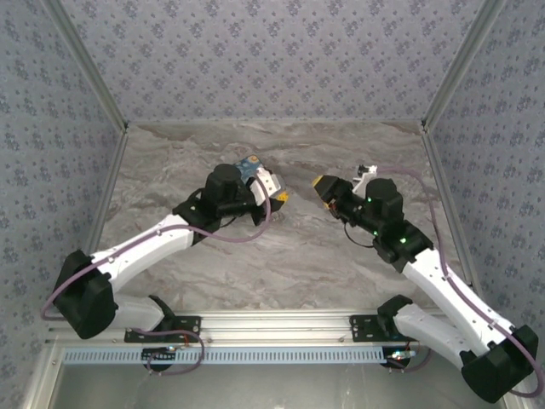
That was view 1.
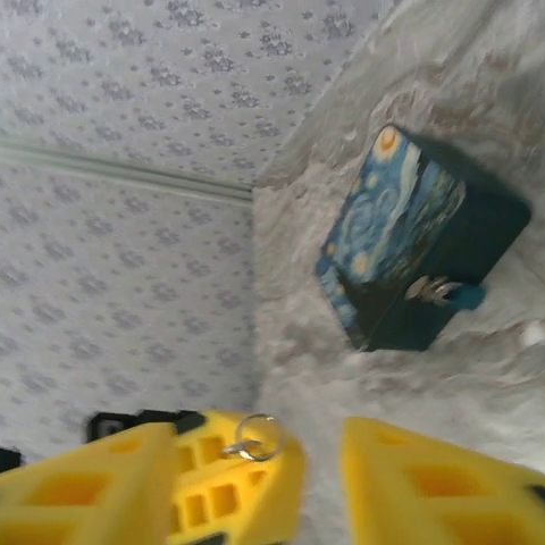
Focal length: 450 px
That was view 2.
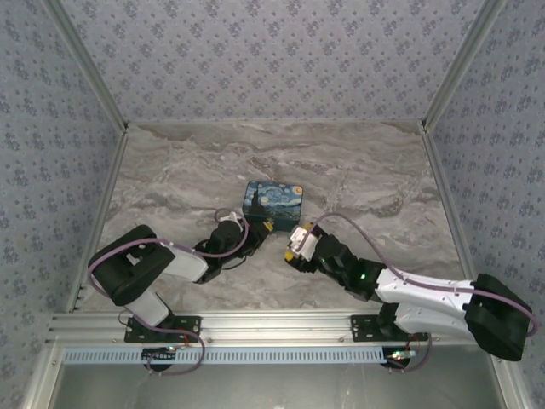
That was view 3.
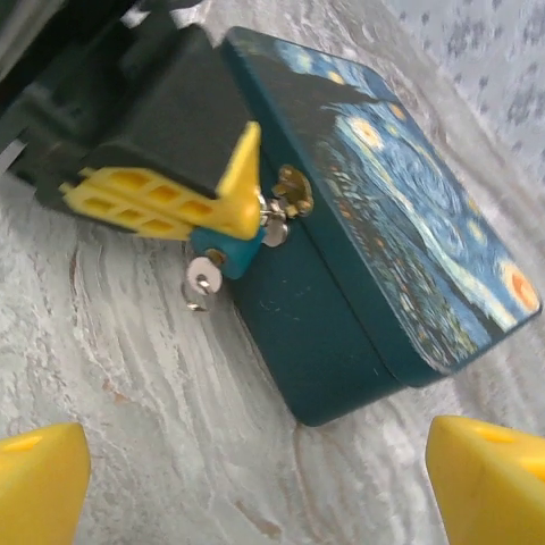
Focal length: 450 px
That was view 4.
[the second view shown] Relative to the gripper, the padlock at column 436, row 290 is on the right.
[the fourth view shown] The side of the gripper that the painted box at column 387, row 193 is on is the right.
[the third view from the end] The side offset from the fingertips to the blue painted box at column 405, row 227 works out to 123 millimeters to the right.
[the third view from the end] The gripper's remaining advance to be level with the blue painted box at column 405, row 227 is 270 millimeters.
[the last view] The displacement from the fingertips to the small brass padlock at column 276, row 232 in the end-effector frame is 9 millimeters to the right, 8 millimeters up and 106 millimeters forward.
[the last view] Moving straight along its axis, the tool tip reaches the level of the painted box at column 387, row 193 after 125 millimeters.
